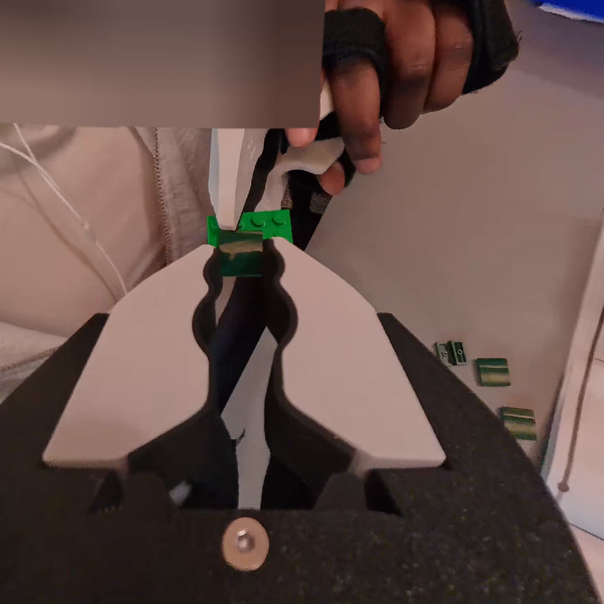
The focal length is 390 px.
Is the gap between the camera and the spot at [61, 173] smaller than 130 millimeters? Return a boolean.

False

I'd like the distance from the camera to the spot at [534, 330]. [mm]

271 millimeters

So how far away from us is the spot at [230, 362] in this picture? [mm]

322 millimeters

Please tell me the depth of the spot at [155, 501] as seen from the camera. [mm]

56 millimeters

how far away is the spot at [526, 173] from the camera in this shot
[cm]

30.5 centimeters

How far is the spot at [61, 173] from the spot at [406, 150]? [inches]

10.3 inches

